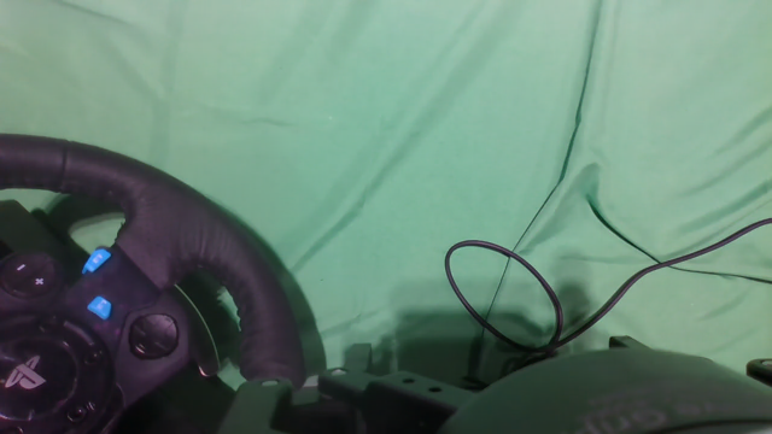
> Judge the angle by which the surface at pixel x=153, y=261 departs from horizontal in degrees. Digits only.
33
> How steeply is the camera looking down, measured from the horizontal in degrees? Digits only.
87
